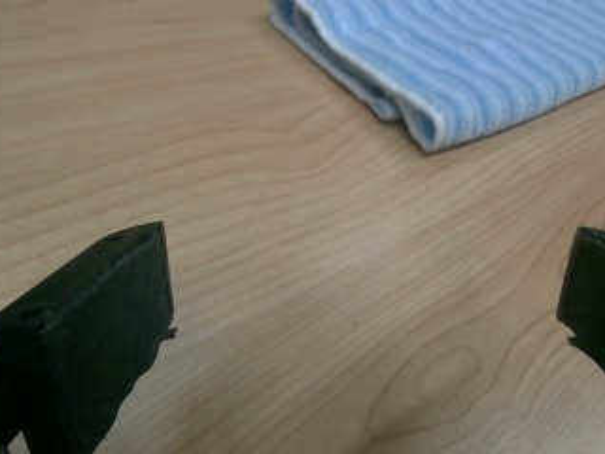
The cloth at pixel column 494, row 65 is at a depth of 20.8 cm.
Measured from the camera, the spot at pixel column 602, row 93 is 23.2 cm away.
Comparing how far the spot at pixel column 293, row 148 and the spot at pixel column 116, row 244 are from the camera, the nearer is the spot at pixel column 116, row 244.
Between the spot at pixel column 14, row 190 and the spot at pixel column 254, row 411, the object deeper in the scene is the spot at pixel column 14, row 190.
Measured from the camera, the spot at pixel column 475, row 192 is 16.9 cm away.
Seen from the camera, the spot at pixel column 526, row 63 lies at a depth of 21.3 cm.
